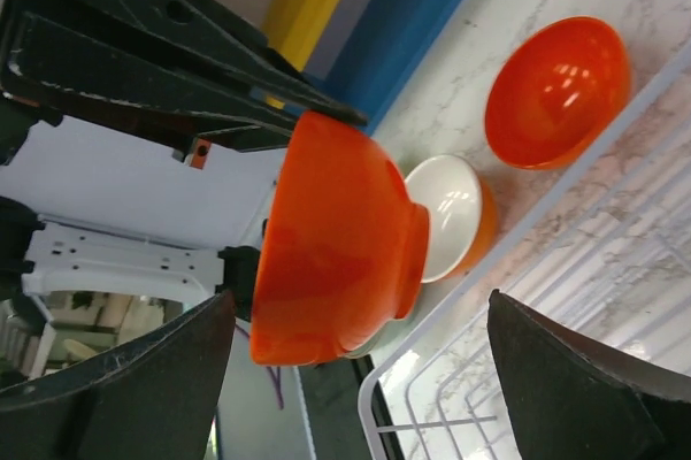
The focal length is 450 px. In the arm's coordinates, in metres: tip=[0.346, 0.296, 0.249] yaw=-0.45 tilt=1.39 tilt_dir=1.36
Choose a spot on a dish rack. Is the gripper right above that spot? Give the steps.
Dish rack: at (637, 271)
Going straight down, the gripper lands at: (654, 363)
Offset right in the image ≈ 0.005 m (as if seen from straight overhead; perspective puts the point's pixel left of the landing spot)
Offset up in the image ≈ 0.059 m
Image right, in the arm's axes = (cos(yaw), sin(yaw)) = (cos(-0.45), sin(-0.45)) = (0.900, -0.435)
Image up, in the arm's axes = (-sin(yaw), cos(yaw)) = (0.435, 0.900)
Move = offset right × image right + offset up × image up = 0.005 × (0.900, -0.435) + 0.059 × (0.435, 0.900) = (0.030, 0.051) m
New position = tip + move = (0.346, 0.296) + (0.030, 0.051) = (0.376, 0.347) m
Length of the move = √(0.030² + 0.051²) = 0.059 m
Lined up (within 0.02 m)? 0.059 ≥ 0.02, so no
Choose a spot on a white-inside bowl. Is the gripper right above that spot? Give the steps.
White-inside bowl: at (443, 183)
Going straight down, the gripper lands at: (654, 363)
Offset right in the image ≈ -0.130 m
Offset up in the image ≈ 0.180 m
Image right, in the arm's axes = (cos(yaw), sin(yaw)) = (cos(-0.45), sin(-0.45)) = (0.900, -0.435)
Image up, in the arm's axes = (-sin(yaw), cos(yaw)) = (0.435, 0.900)
Move = offset right × image right + offset up × image up = -0.130 × (0.900, -0.435) + 0.180 × (0.435, 0.900) = (-0.039, 0.219) m
New position = tip + move = (0.346, 0.296) + (-0.039, 0.219) = (0.307, 0.515) m
Length of the move = √((-0.039)² + 0.219²) = 0.222 m
Lined up (within 0.02 m)? 0.222 ≥ 0.02, so no
